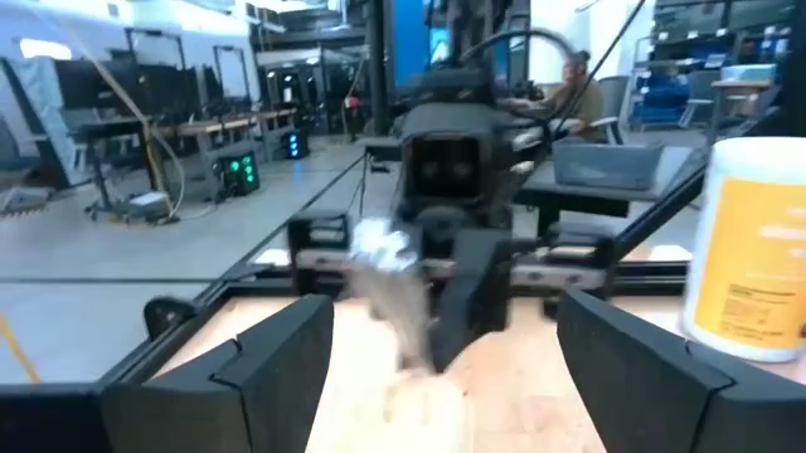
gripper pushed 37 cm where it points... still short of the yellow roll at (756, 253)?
No.
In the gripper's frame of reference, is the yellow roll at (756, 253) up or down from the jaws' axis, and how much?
Down 9.4 cm.
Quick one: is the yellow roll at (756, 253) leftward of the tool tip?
No.
